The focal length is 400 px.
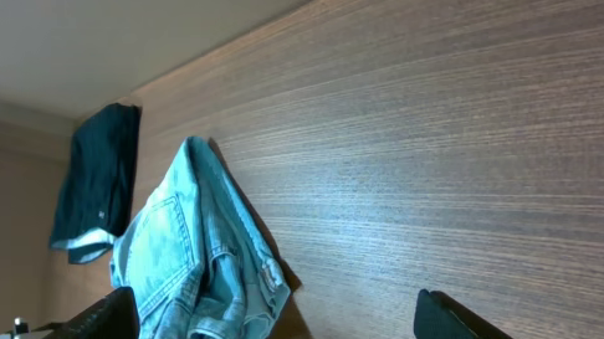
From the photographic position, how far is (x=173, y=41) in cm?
54.0

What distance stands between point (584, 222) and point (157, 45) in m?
0.529

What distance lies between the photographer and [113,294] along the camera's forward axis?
8.4cm

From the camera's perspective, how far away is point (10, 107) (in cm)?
91.2

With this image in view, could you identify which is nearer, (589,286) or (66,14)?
(589,286)

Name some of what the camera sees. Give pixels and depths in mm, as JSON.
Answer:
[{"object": "black garment", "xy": [97, 180], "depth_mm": 682}, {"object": "shorts", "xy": [204, 273], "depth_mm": 396}]

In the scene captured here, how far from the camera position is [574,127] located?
0.792 feet

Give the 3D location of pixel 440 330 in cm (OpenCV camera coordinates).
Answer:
(2.8, 3.3, 8.3)

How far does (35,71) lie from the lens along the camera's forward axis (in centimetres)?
68.0

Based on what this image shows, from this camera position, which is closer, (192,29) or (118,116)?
(192,29)

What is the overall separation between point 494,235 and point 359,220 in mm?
106

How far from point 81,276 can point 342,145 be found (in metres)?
0.665

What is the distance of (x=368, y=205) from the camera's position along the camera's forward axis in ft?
1.095

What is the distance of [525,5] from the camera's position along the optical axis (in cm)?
27.2

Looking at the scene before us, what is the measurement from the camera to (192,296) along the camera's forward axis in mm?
376

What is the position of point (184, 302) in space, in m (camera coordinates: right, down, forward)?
(-0.109, 0.123, 0.371)

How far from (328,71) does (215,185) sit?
18.8cm

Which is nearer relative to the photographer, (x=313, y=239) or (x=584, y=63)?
(x=584, y=63)
